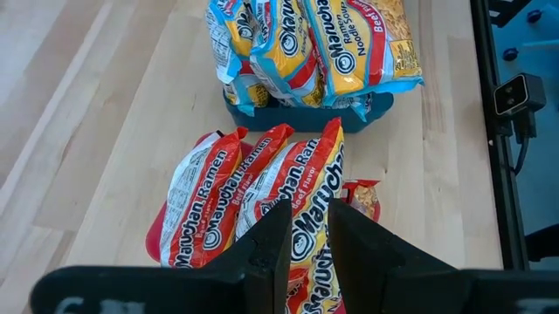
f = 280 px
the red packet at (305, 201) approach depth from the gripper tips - 2.7 inches
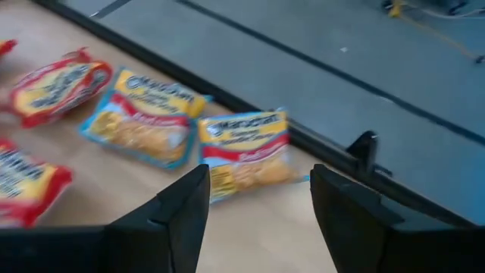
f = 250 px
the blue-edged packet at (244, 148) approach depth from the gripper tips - 7.3 inches
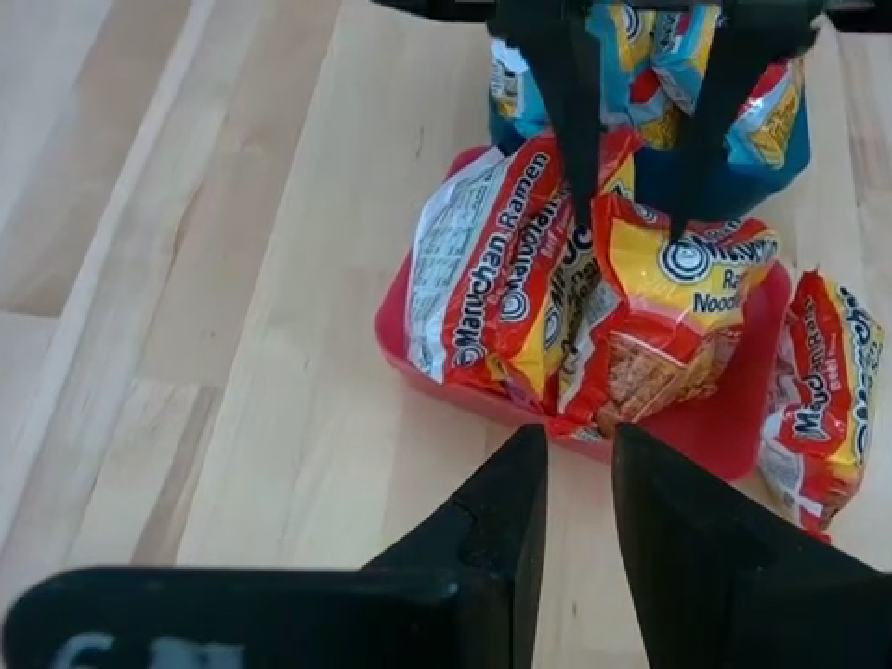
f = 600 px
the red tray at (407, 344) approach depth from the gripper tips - 5.9 inches
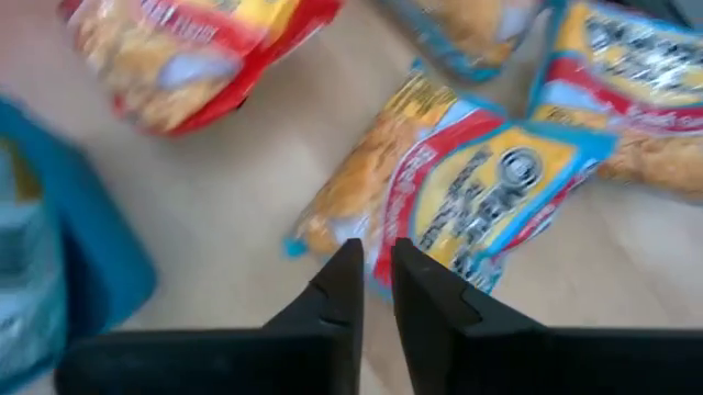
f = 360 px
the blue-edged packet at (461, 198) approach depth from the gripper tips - 3.0 inches
